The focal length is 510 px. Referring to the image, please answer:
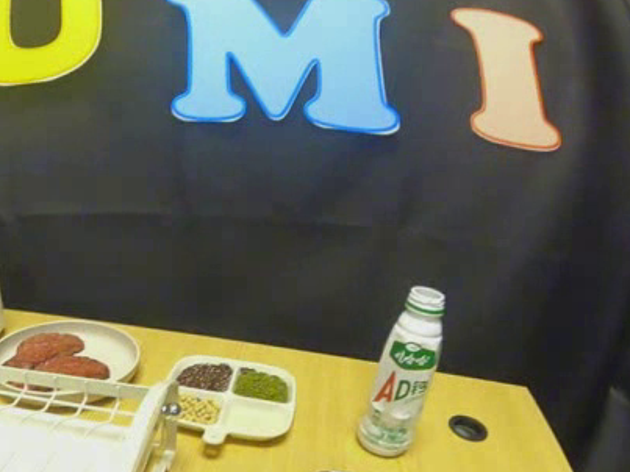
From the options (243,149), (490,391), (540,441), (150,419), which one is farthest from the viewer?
(243,149)

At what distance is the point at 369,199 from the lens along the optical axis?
2.598 feet

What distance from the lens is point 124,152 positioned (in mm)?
751

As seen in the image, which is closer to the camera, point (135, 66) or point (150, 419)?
point (150, 419)

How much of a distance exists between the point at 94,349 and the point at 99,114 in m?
0.419

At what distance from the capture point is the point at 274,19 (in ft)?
2.399

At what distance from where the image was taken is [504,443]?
562mm

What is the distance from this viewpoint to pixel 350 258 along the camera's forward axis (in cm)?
80.6

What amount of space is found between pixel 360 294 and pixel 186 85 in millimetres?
448

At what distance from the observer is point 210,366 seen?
24.07 inches

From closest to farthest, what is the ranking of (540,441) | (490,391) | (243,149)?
(540,441)
(490,391)
(243,149)

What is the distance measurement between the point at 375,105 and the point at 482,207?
23.3cm

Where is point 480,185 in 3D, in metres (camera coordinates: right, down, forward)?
(0.271, -0.108, 0.795)

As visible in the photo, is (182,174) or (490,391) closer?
(490,391)

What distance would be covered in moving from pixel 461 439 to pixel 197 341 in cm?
39.8

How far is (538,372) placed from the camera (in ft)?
2.786

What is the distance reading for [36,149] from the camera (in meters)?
0.736

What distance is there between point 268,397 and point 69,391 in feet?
0.744

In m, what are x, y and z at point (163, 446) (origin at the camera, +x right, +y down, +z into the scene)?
(-0.134, 0.221, 0.417)

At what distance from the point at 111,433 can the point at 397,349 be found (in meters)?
0.297

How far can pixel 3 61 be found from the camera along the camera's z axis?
0.701 metres

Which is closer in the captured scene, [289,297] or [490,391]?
[490,391]

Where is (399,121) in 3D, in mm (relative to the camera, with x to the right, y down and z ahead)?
(142, -206, 773)
